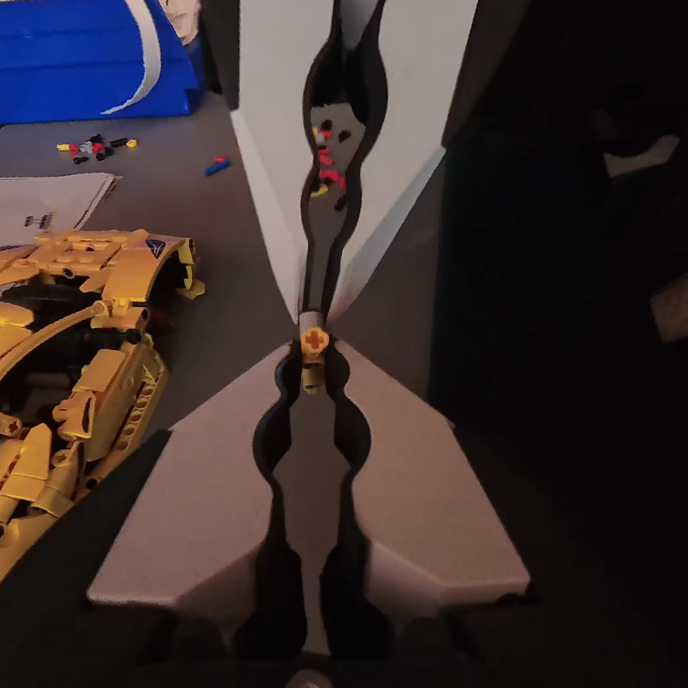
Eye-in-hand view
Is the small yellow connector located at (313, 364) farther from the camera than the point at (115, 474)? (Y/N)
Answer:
Y
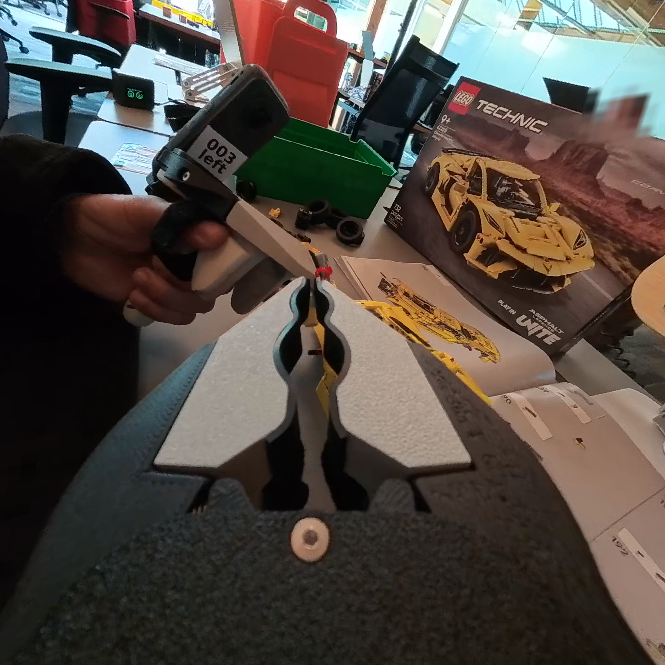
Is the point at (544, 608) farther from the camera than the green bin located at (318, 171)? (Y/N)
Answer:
N
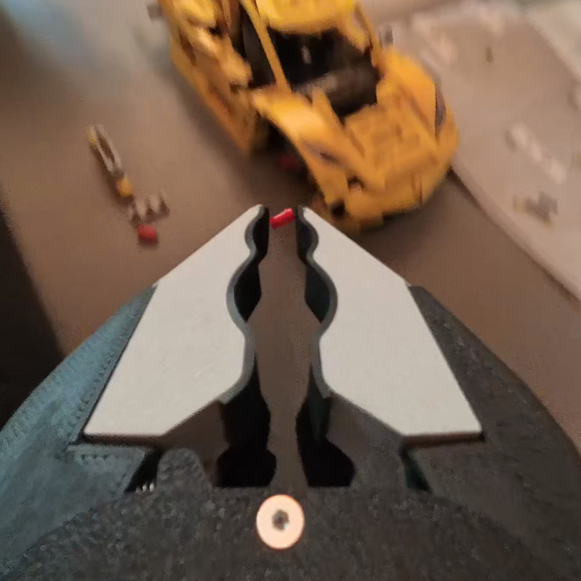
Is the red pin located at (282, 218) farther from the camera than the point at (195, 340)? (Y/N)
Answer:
Y
